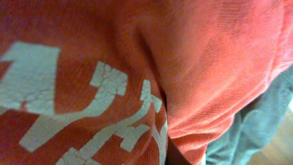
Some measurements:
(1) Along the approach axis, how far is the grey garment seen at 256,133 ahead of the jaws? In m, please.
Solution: 0.067 m
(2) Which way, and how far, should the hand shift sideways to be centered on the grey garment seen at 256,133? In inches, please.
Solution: right 5.4 in
